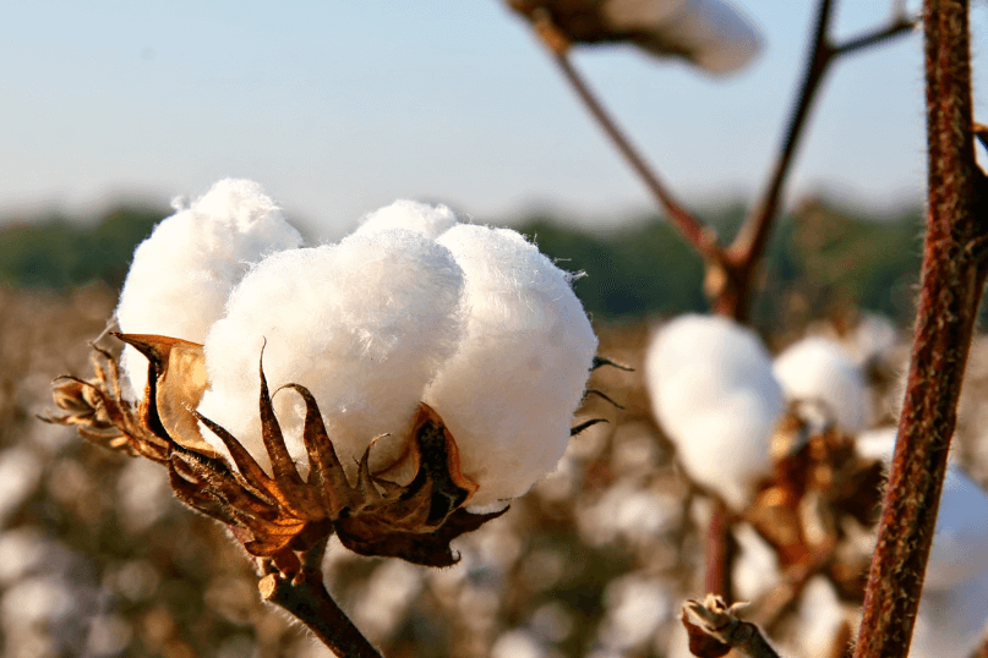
Operator: Say the depth of the cotton boll at (512, 362). Measure in mm. Tell me briefly.
Robot: 243 mm, roughly.
Operator: How much is the distance from the thorny dried husk at (284, 492) to the cotton boll at (512, 362)? Measure in mm. Tell me briefly.
Robot: Around 37 mm.
Operator: How far is the thorny dried husk at (284, 492) from me, looking through this camera? Measure in mm. Tell me briefly.
Robot: Roughly 241 mm from the viewpoint.
